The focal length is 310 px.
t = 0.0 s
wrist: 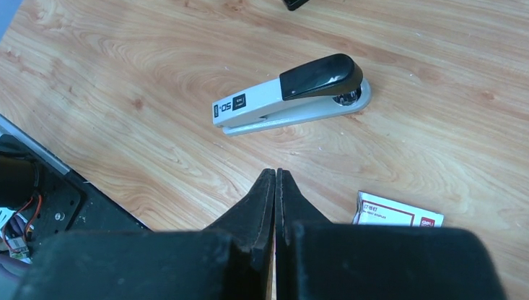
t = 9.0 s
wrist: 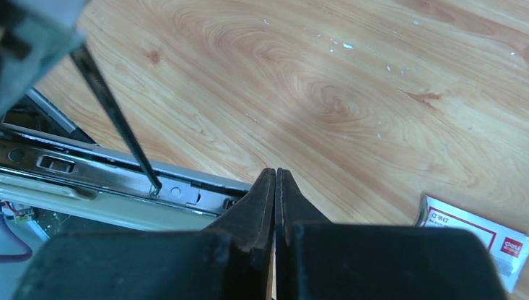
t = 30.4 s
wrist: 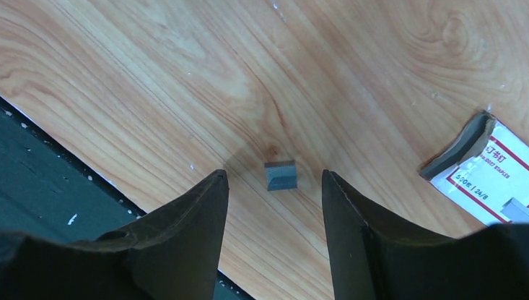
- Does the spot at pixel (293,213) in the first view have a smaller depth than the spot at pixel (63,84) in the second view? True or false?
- True.
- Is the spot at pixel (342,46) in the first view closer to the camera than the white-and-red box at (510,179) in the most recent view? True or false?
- False.
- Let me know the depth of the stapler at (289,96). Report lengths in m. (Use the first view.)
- About 0.259 metres.
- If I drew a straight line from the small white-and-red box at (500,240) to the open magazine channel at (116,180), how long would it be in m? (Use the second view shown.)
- About 0.231 metres.
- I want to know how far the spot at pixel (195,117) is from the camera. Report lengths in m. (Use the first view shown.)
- About 0.354 metres.
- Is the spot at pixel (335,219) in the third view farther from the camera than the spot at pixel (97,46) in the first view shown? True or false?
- False.
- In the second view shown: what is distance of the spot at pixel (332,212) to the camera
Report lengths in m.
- About 0.249 metres.
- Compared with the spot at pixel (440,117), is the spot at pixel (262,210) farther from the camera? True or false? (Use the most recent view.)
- True.
